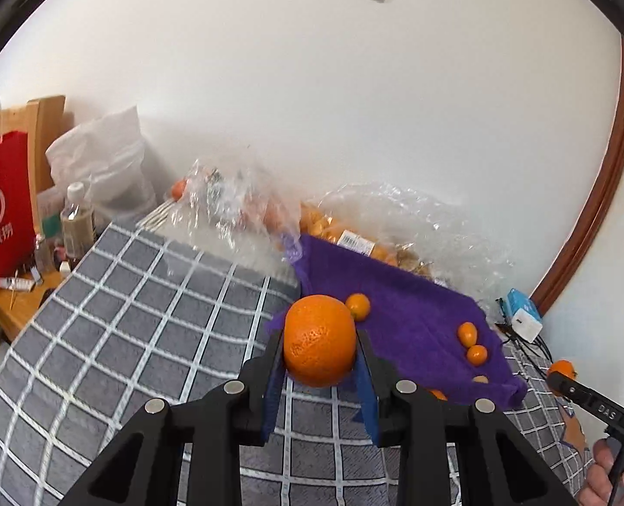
Q: please estimate depth for the point at <197, 373>
In m, please.
A: 0.184 metres.
Q: Check if the purple towel at <391, 315> is closer to camera than the point at <157, 189>.
A: Yes.
Q: Which one is closer to the lens, the point at <268, 256> or the point at <140, 278>, in this image?
A: The point at <140, 278>.
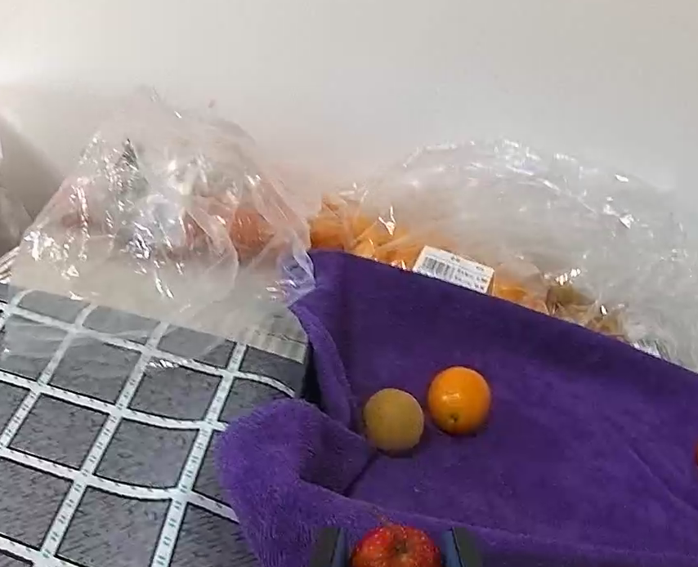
Q: please estimate depth for the point at <610, 557>
In m, please.
A: 0.137 metres.
Q: Check if the purple towel at <564, 419> is closer to camera than the point at <225, 203>.
A: Yes.
Q: Which one is closer to the lens, the point at <510, 91> or the point at <458, 472>, in this image?
A: The point at <458, 472>.
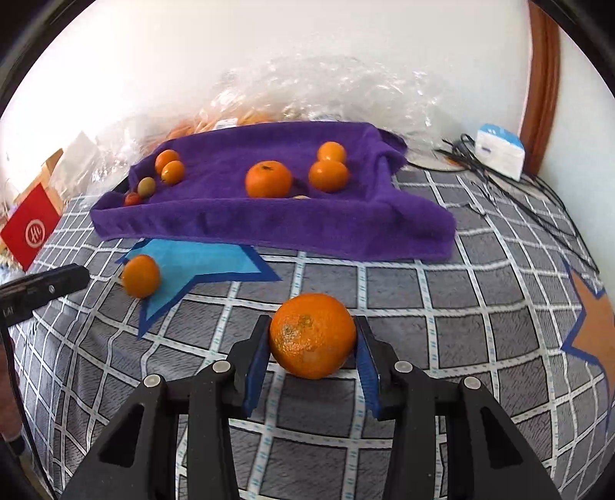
Q: please estimate depth for the white-blue box at <498, 150>
In m, please.
A: 0.247 metres.
Q: Check if the point at <158, 129> is closer to camera than the point at <177, 354>.
A: No.
Q: Which one is closer to the lens, the point at <382, 143> or the point at <198, 362>, in this image?
A: The point at <198, 362>.
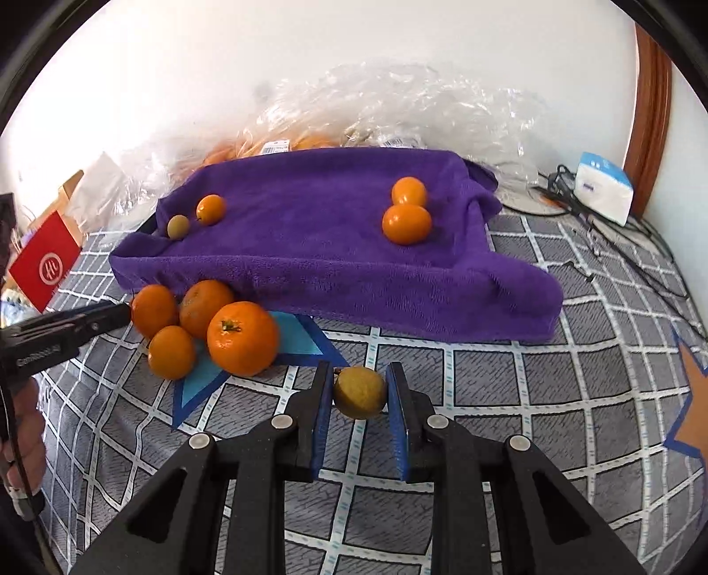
Q: please estimate depth for the yellow-green fruit at <359, 392>
In m, please.
A: 0.101 metres.
Q: Check if the purple towel-covered tray at <310, 270> is closer to camera than the point at <268, 237>.
A: Yes.
Q: Which one is closer to the lens, the point at <305, 330> or the point at <453, 271>, in this image?
A: The point at <453, 271>.
